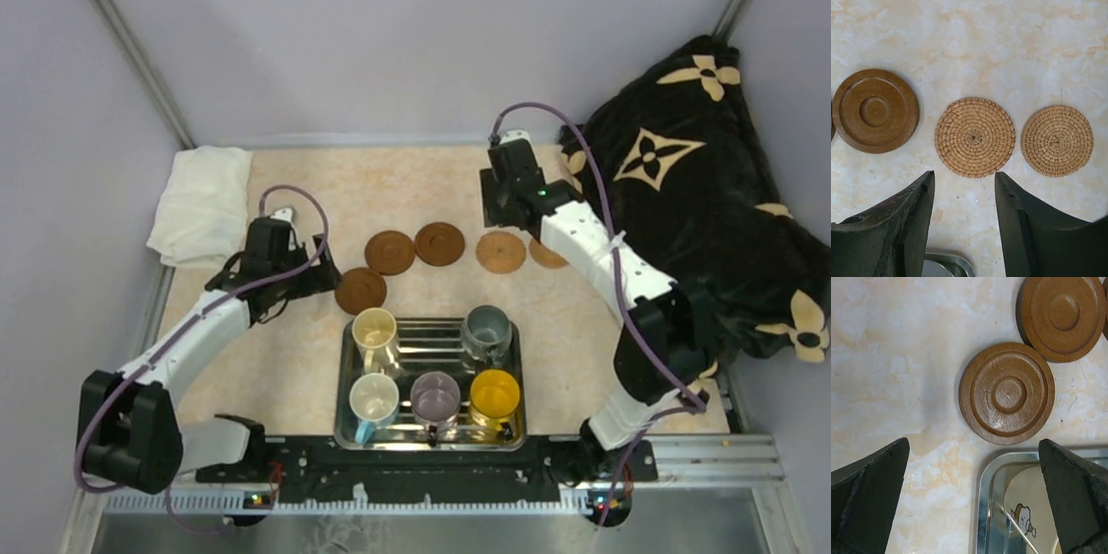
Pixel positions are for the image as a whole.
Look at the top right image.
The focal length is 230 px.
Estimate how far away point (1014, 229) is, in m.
0.09
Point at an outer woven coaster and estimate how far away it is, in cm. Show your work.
Position in the image: (1056, 140)
Opposite edges: (1021, 141), (1093, 141)
Size in pixels = 1093 - 1021 = 72 px
True size: about 10.2 cm
Distance = focal length * true size / size in pixels = 230 * 10.2 / 72 = 32.6 cm
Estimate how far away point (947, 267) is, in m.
0.30
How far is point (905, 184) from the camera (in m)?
0.31
